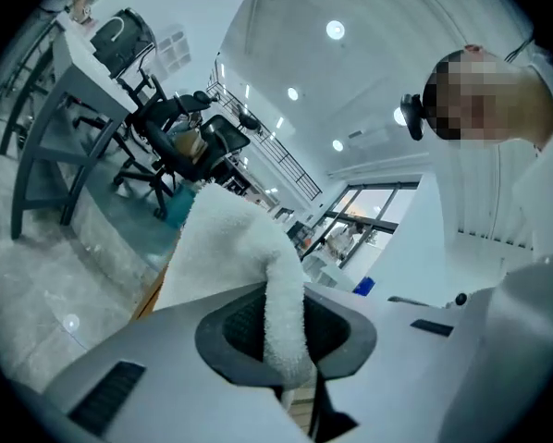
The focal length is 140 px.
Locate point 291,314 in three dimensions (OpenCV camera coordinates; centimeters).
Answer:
(0.9, 5.8, 7.8)

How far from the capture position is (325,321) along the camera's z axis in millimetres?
67

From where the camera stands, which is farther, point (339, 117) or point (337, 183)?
point (337, 183)

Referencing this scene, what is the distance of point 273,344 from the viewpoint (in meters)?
0.068

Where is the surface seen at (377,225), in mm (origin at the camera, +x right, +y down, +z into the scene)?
(3160, 144, 3770)

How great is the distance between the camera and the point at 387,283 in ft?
7.545

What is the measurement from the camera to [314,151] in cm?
599.8

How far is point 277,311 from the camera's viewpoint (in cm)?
8.0

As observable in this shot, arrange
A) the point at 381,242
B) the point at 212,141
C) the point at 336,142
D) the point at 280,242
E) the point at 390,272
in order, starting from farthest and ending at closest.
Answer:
the point at 336,142 → the point at 381,242 → the point at 390,272 → the point at 212,141 → the point at 280,242

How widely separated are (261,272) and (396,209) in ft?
17.046

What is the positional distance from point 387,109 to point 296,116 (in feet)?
11.418

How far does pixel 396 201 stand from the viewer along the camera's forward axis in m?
3.773

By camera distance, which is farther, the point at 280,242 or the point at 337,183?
the point at 337,183

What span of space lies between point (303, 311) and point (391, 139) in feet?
18.326

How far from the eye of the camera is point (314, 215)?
20.778ft

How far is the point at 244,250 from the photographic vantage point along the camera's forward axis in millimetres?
98

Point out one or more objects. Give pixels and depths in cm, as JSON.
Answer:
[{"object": "cloth", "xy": [230, 248], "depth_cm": 10.0}]

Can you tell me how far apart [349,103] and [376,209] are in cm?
368.3
